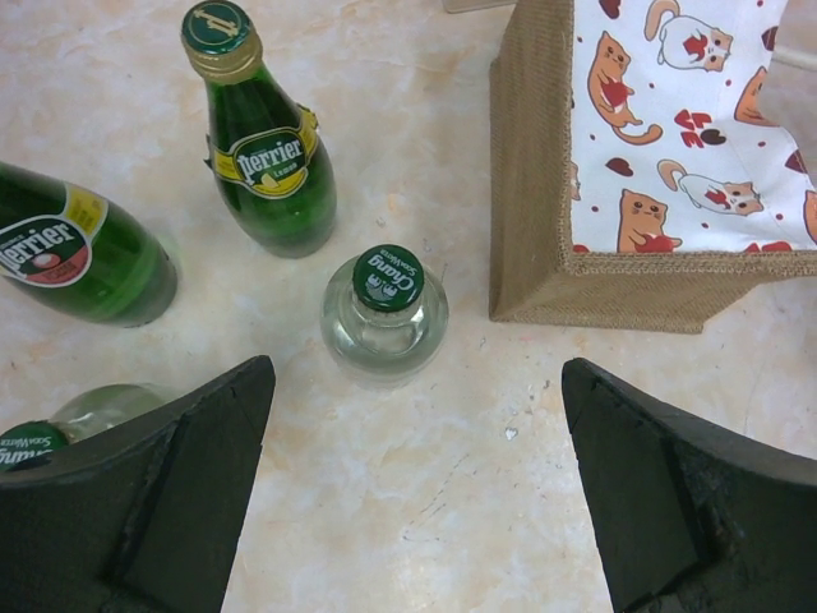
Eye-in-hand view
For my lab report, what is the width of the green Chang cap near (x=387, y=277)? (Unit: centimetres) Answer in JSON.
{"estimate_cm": 2.6}
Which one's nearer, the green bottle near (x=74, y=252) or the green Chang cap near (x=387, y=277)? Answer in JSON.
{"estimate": "green Chang cap"}
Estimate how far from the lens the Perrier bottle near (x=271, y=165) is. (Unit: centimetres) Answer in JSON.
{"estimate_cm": 24.4}
